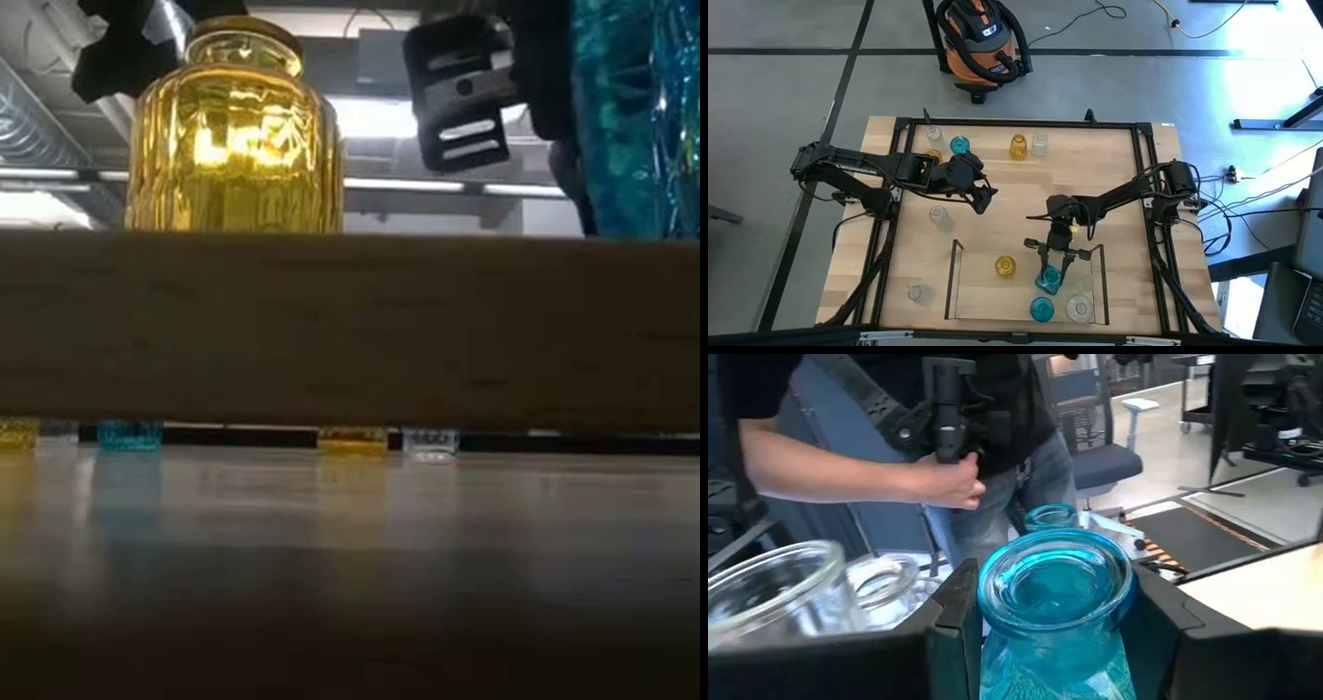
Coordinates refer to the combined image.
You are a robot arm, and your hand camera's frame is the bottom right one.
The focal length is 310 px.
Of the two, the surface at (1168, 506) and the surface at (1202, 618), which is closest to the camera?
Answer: the surface at (1202, 618)
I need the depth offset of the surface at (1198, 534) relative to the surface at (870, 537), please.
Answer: -54 centimetres
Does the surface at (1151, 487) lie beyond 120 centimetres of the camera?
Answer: yes
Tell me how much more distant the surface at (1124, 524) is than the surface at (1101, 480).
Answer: 36 centimetres
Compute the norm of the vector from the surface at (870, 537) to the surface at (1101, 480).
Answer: 169 centimetres
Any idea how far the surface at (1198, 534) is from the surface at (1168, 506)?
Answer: 40 centimetres
